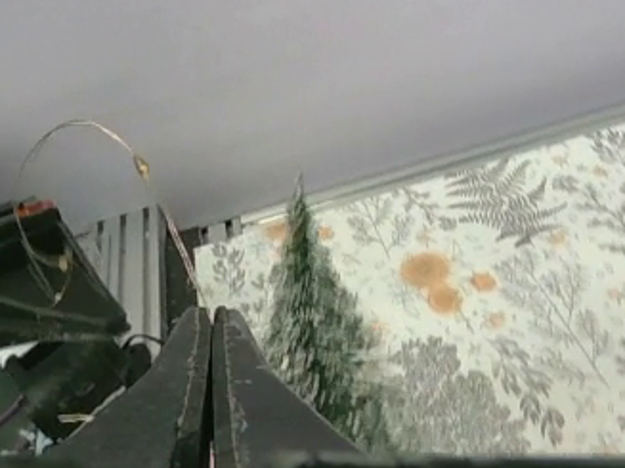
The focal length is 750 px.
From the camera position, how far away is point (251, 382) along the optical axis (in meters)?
0.10

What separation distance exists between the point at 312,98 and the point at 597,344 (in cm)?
38.0

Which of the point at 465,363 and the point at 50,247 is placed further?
the point at 465,363

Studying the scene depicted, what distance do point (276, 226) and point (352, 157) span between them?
0.449 ft

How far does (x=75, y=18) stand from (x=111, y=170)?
0.19 metres

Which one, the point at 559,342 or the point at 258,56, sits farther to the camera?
the point at 258,56

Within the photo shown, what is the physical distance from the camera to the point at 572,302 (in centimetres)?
67.0

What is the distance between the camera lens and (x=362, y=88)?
0.83 meters

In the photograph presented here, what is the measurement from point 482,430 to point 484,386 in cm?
4.0

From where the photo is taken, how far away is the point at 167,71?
0.77 m

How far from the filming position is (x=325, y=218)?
31.83 inches

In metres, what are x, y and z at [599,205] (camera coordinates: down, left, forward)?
(-0.027, -0.266, 0.737)

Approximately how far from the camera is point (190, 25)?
2.426 ft

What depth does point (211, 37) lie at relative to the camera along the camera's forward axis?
29.66 inches

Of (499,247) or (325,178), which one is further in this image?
(325,178)

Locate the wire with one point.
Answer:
(142, 167)

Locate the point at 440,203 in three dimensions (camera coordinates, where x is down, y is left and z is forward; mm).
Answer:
(-31, -128, 786)

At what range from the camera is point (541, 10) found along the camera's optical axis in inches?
31.33
